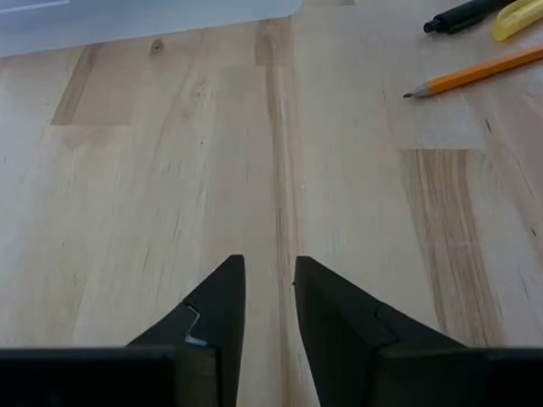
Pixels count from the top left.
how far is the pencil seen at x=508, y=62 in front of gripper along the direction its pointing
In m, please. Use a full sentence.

To be level with the pencil seen at x=508, y=62, the gripper must still advance 0.123 m.

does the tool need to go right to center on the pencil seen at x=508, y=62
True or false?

True

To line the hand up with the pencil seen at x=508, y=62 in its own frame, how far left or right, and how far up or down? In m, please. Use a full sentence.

To line the gripper up with the pencil seen at x=508, y=62 in its own frame, it should move 0.142 m right and 0.062 m up.

